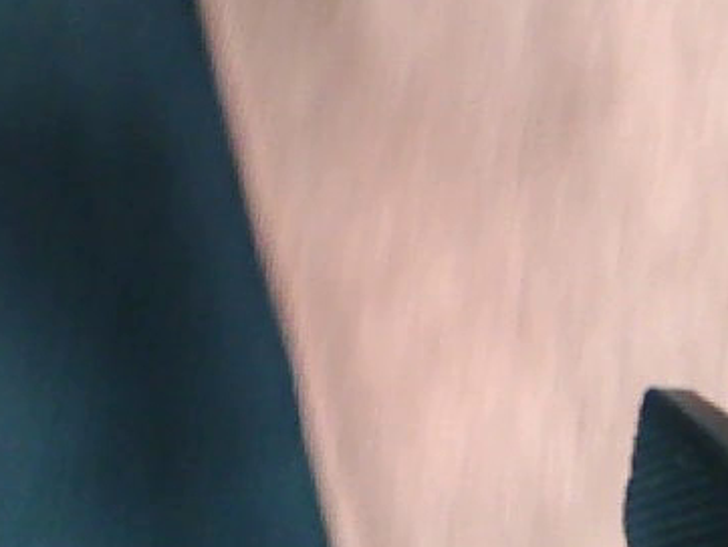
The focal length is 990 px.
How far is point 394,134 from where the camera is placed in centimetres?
20.6

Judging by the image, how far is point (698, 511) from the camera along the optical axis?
108 millimetres

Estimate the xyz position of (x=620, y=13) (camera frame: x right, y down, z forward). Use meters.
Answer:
(0.054, -0.055, 0.211)

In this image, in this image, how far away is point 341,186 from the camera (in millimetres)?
206

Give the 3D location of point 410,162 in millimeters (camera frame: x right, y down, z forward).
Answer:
(10, -23, 208)

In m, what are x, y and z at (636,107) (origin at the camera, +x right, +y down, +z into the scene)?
(0.058, -0.036, 0.216)

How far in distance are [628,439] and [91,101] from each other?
13.9cm

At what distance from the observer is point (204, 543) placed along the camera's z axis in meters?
0.22

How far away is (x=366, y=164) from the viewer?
0.21 m

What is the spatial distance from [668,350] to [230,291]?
100 mm

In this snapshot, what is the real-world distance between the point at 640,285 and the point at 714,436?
0.401ft

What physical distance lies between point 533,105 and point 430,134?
23 mm

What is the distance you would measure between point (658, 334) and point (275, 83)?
0.10 meters

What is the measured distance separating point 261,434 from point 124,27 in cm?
9.0

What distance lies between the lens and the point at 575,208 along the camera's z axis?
217 millimetres

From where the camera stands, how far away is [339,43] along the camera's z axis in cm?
19.8

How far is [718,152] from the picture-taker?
22.3 cm

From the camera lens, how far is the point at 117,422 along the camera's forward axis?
0.21 m
